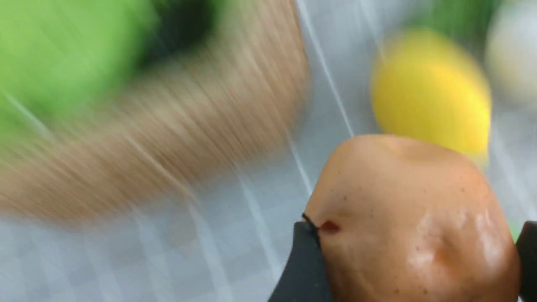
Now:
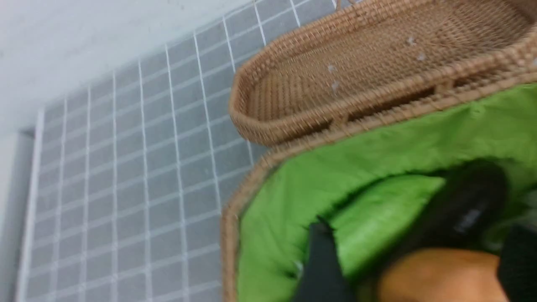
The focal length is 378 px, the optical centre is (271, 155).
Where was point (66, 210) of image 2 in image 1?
out of view
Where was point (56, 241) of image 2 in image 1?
out of view
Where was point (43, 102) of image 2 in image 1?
out of view
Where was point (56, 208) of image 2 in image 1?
out of view
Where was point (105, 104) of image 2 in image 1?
out of view
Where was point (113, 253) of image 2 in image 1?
out of view
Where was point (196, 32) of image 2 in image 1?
out of view
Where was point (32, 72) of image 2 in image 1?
out of view
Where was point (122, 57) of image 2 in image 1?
out of view
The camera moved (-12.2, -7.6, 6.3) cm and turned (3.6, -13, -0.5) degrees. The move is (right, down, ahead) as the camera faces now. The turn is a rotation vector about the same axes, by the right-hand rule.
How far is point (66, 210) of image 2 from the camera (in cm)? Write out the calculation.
Match in image 1: out of view, so can't triangulate
Depth ≈ 51.3 cm
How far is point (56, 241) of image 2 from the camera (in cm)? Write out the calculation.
Match in image 1: out of view, so can't triangulate
Depth ≈ 49.8 cm
